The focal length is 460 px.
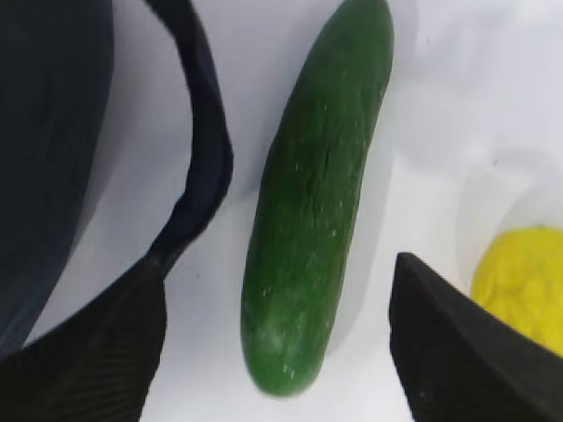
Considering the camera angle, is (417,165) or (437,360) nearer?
(437,360)

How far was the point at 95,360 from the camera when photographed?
3.11 inches

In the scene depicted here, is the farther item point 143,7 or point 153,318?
point 143,7

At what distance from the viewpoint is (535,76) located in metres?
0.201

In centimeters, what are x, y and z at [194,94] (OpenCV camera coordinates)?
(-4.6, -6.3, 24.2)

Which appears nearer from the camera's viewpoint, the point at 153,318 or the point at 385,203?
the point at 153,318

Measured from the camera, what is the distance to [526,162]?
0.659 feet

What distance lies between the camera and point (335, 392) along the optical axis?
217 millimetres

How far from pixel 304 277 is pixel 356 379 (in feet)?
0.213

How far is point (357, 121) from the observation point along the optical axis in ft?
0.610

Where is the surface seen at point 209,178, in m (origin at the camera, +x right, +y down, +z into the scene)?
(-0.037, -0.017, 0.238)

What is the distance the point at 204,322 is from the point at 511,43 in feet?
0.647

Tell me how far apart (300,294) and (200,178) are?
0.090 metres

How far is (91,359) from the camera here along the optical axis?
0.078 m

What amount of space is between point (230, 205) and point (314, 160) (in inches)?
2.74

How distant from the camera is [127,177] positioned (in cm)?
25.1

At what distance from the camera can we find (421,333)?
9.9 centimetres

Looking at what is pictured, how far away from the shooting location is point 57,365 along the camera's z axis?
0.235 ft

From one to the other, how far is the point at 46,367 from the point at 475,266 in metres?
0.179

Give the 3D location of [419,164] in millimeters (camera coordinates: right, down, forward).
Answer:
(64, -22, 213)

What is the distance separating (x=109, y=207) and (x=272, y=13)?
0.137m
